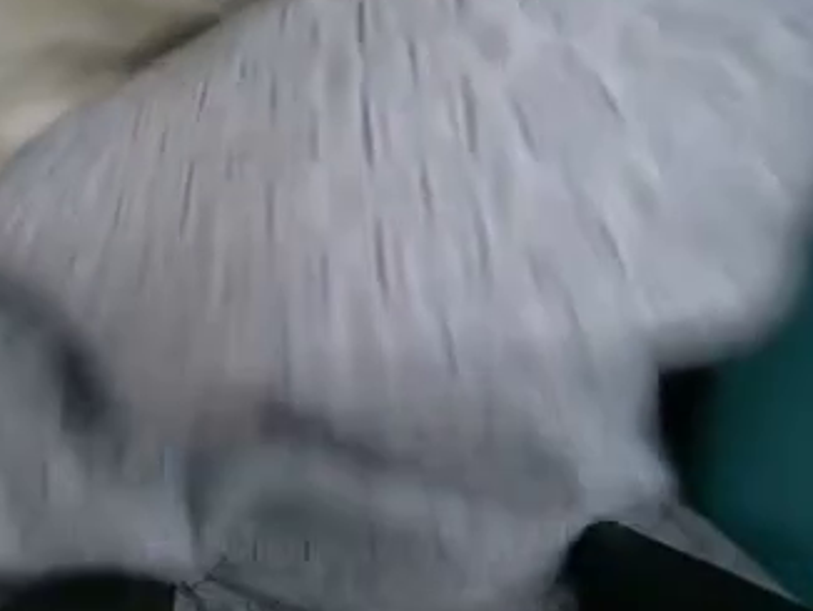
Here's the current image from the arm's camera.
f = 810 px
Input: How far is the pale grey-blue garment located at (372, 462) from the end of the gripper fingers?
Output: About 23mm straight-line.
